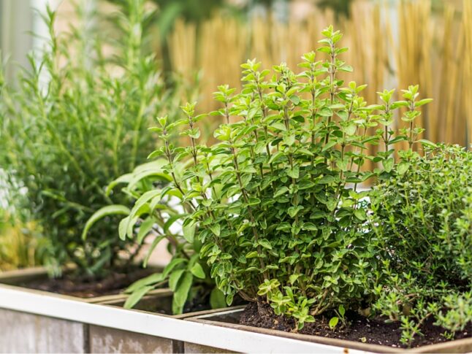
1. Edge to edge, how wide is the oregano plant @ (290,184)? [inches]
roughly 9 inches
2. What's the range from the camera to the light green new leaf @ (104,214)? [inches]
roughly 48 inches
